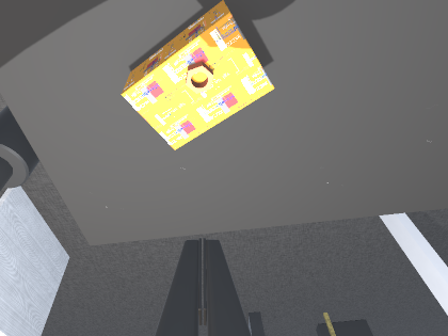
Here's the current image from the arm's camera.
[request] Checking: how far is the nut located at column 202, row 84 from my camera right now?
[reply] 29.1 centimetres
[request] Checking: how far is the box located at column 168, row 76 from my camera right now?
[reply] 28.7 centimetres
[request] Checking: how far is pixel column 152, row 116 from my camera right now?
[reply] 31.5 centimetres
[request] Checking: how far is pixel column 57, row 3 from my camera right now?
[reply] 28.9 centimetres
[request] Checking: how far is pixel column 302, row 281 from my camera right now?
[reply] 233.6 centimetres
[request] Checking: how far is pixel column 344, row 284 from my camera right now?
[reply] 242.6 centimetres
